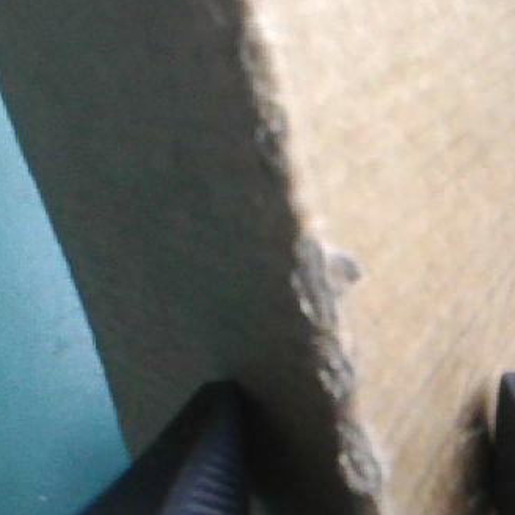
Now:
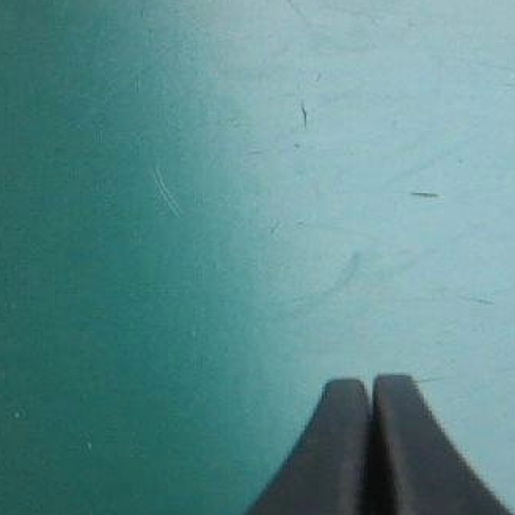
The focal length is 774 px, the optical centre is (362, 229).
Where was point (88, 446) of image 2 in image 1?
out of view
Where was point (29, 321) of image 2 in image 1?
out of view
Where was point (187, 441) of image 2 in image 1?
out of view
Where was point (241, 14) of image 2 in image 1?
out of view
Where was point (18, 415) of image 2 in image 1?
out of view
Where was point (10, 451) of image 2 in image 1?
out of view
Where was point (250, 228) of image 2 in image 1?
out of view
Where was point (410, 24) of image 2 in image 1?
out of view
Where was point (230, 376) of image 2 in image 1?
out of view
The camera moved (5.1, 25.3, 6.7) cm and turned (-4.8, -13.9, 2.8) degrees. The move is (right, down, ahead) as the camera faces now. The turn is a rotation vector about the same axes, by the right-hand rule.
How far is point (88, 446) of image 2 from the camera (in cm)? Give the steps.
Same point in image 1: out of view, so can't triangulate
Estimated depth ≈ 22.5 cm
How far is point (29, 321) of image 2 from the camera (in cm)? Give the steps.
Same point in image 1: out of view, so can't triangulate
Estimated depth ≈ 23.7 cm
